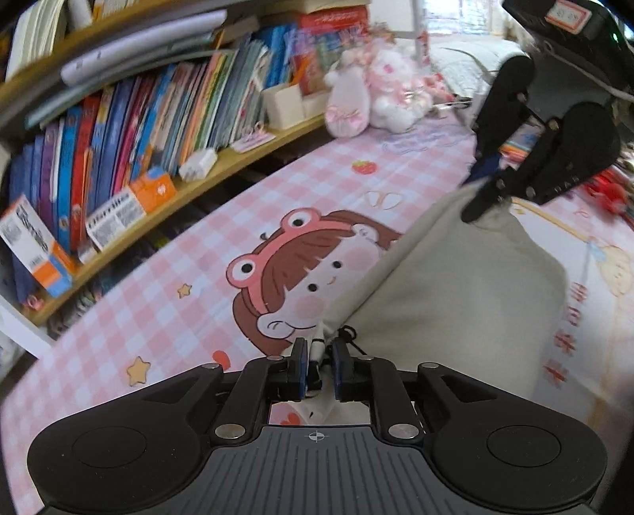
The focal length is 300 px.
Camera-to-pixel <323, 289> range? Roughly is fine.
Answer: 29 cm.
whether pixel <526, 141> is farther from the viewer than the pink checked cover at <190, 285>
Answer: Yes.
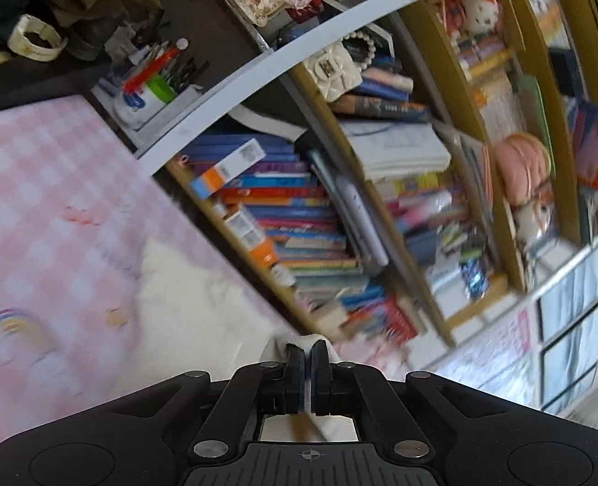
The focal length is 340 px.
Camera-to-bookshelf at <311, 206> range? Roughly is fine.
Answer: 74 cm.
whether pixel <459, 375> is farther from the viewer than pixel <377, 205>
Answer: Yes.
